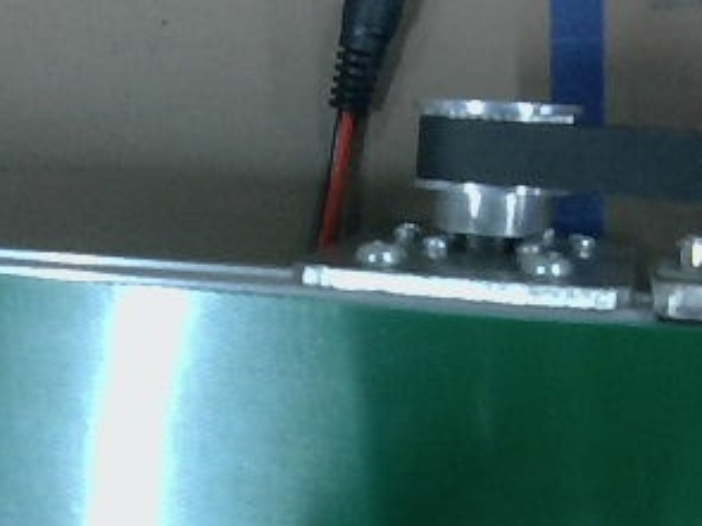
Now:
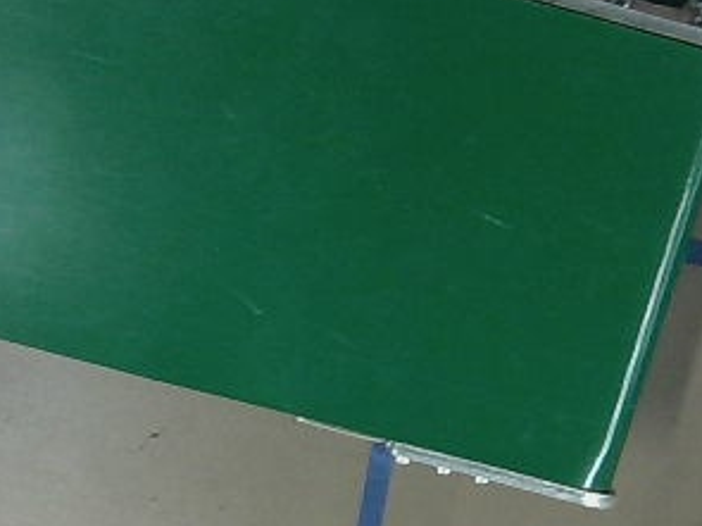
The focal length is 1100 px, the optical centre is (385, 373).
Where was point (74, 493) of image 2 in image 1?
out of view
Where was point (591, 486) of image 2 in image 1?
out of view
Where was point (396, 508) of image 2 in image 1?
out of view
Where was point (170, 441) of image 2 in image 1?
out of view
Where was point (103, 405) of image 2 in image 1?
out of view
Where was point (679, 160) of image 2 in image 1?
out of view
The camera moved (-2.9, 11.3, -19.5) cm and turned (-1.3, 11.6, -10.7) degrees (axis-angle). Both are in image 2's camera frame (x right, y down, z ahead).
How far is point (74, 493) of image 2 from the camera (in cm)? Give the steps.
Same point in image 1: out of view, so can't triangulate
Estimated depth: about 45.8 cm
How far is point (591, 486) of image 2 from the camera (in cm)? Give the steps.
Same point in image 1: out of view, so can't triangulate
Estimated depth: about 38.0 cm
